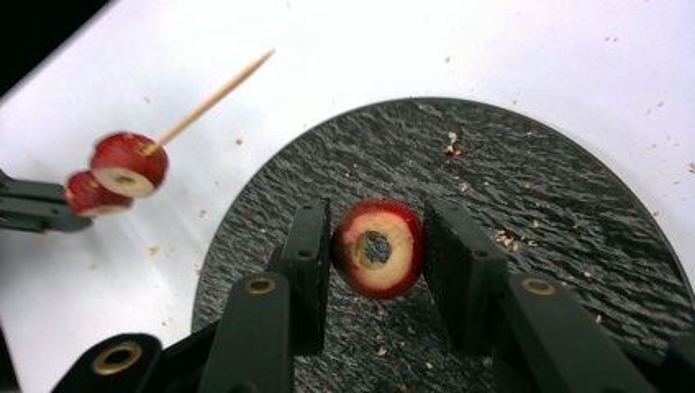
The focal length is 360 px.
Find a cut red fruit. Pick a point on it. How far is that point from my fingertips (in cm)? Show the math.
Where the fingertips would meet: pixel (374, 216), depth: about 11.2 cm
Cut red fruit: pixel (377, 216), depth: about 9.7 cm
Ahead = object depth - fingertip depth = 9.7 - 11.2 = -1.5 cm
Right of the fingertips: about 0.0 cm
Down from the fingertips: about -0.1 cm
Straight-line distance = sqrt(ahead^2 + right^2 + down^2) = sqrt((-1.5)^2 + 0.0^2 + (-0.1)^2) = 1.5 cm
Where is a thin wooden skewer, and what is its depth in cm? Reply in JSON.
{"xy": [153, 148], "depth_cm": 16.1}
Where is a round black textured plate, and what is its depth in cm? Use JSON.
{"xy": [536, 190], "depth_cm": 15.9}
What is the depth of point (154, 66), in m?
0.30
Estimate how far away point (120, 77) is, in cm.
31.0
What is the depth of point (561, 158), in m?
0.16
